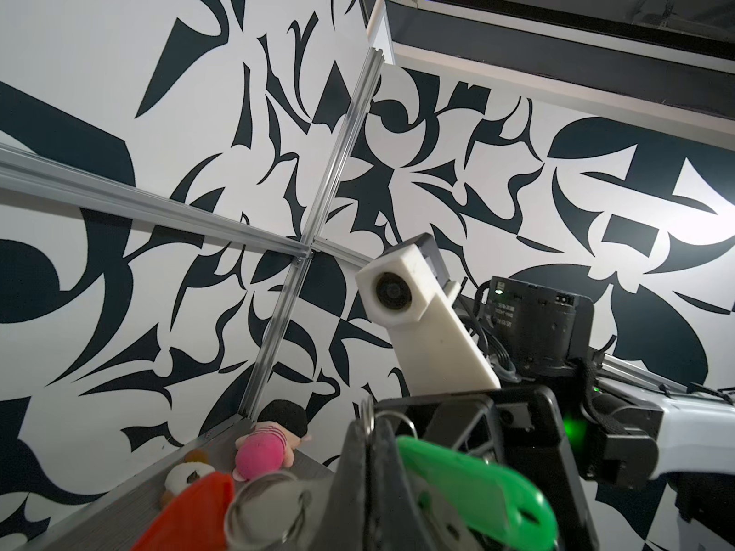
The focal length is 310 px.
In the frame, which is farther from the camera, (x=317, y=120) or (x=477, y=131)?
(x=477, y=131)

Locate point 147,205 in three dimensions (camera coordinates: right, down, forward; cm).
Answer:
(-25.9, -7.8, 35.9)

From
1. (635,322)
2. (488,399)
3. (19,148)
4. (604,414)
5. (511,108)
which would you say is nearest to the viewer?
(488,399)

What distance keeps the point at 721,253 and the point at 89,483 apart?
119.2cm

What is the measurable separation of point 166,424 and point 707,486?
764mm

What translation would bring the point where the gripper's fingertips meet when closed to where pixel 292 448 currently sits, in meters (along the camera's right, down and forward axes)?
(-0.159, 0.298, 0.574)

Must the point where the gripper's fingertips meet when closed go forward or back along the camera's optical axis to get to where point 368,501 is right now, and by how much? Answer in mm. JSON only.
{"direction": "back", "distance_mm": 22}

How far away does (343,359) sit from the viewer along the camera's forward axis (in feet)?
2.606

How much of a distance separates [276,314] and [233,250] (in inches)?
10.75

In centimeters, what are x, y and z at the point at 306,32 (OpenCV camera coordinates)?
(-11.0, -40.6, 53.3)

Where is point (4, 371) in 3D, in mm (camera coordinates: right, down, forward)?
(-370, 91, 316)

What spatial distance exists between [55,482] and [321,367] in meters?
0.492

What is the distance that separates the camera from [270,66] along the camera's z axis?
486 millimetres

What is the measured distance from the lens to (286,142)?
60.2 centimetres

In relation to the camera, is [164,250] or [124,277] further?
[164,250]

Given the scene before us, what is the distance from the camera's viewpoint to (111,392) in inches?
17.49

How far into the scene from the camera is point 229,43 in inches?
15.94

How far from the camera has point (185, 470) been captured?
0.518 m

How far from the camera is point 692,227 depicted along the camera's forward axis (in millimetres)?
647

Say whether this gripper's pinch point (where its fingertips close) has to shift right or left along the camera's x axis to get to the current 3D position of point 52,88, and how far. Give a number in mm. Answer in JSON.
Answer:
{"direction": "left", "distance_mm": 279}

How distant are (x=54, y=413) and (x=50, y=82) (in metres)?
0.349

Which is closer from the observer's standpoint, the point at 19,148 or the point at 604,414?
the point at 604,414

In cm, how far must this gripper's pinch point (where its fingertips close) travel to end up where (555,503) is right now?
9.9

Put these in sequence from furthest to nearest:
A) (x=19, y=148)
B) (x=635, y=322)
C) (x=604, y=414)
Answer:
(x=635, y=322) → (x=19, y=148) → (x=604, y=414)

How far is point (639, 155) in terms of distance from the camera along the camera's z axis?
0.673 meters

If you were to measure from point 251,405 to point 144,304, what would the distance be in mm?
462

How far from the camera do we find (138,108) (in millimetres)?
334
